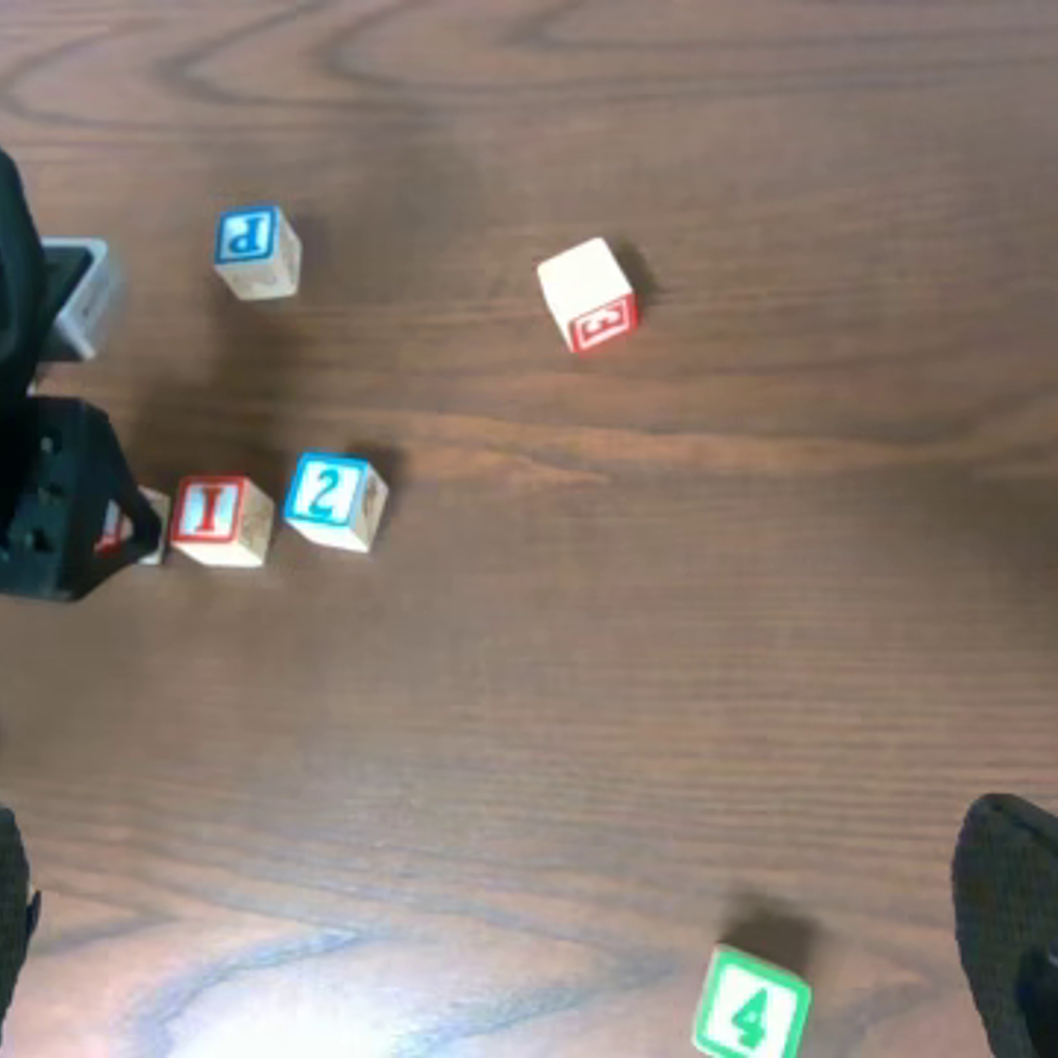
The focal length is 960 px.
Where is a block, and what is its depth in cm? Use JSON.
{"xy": [580, 277], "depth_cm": 39.3}
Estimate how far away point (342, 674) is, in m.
0.388
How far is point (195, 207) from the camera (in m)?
0.486
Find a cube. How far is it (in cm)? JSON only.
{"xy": [260, 248], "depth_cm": 42.9}
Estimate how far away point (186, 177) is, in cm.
49.4
